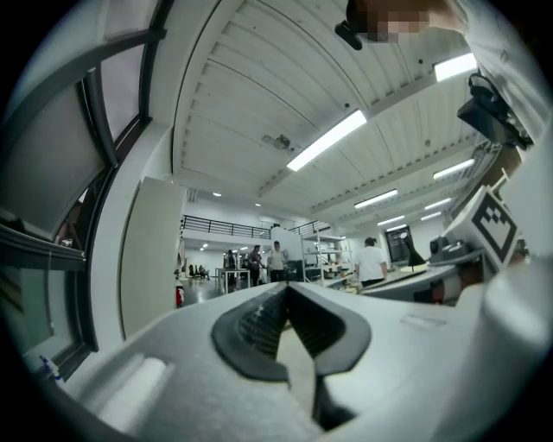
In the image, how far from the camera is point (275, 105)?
123.0cm

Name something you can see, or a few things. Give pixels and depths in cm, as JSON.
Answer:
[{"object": "ceiling", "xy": [259, 103], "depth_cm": 118.6}]

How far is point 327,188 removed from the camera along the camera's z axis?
298.4 cm

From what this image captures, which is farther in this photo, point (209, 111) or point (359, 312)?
point (209, 111)

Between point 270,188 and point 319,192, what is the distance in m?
1.30

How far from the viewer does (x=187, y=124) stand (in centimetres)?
127.2

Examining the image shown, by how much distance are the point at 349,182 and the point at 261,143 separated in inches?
83.88

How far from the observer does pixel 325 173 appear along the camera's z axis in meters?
2.49

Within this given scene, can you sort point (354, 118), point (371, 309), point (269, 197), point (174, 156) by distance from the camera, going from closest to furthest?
point (371, 309), point (354, 118), point (174, 156), point (269, 197)

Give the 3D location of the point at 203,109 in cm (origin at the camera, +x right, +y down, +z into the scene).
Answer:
(-92.9, -130.0, 113.5)

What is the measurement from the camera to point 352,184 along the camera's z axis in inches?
110.61

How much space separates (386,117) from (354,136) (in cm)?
55.6

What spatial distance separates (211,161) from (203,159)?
13.7 centimetres

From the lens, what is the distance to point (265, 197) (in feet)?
9.94

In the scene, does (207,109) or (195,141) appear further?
(195,141)

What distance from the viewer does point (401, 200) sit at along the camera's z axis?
333.0 centimetres

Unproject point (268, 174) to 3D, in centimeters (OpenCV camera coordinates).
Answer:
(-25.9, -84.4, 243.8)

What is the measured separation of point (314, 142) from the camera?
1.38m
